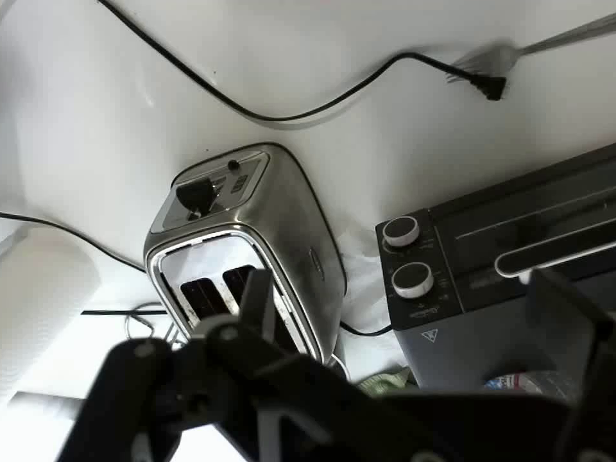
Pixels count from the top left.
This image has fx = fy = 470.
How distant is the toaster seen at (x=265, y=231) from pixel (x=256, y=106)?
19.0 cm.
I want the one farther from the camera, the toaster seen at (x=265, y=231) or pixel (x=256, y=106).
Pixel (x=256, y=106).
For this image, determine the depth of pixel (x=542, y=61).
51.7 cm.
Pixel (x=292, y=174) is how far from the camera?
57.1 cm.
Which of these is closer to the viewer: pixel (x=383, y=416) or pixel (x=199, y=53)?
Pixel (x=383, y=416).
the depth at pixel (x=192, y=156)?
61.0 cm.
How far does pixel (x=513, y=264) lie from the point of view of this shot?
42.7 cm.
